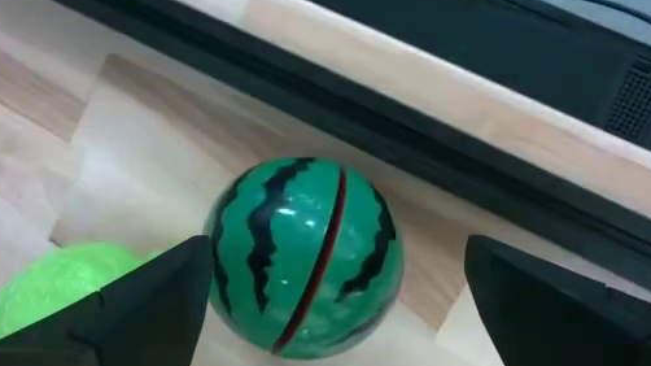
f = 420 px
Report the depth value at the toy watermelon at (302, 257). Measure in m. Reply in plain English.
The picture puts the toy watermelon at (302, 257) at a depth of 0.110 metres.

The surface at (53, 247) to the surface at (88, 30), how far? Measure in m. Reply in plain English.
Taking depth into account, the surface at (53, 247) and the surface at (88, 30) are 0.099 metres apart.

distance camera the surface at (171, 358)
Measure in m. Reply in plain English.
Measured from the camera, the surface at (171, 358) is 0.080 metres away.

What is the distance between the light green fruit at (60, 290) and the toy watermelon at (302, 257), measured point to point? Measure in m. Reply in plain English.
Between the light green fruit at (60, 290) and the toy watermelon at (302, 257), the distance is 0.089 metres.

